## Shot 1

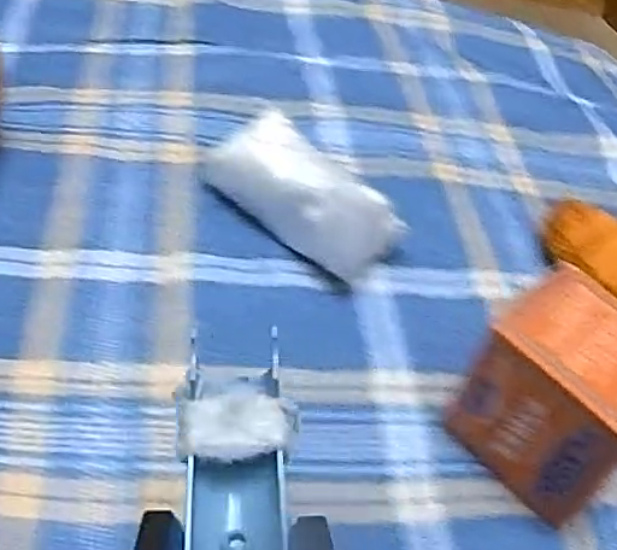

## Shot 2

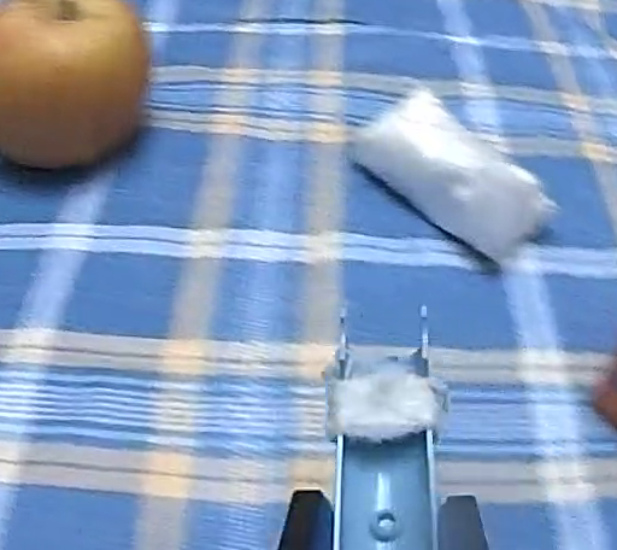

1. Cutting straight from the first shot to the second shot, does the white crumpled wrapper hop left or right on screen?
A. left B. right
B.
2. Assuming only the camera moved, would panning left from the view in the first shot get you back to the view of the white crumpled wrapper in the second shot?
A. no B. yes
B.
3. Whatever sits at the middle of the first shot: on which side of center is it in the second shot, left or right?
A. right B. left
A.
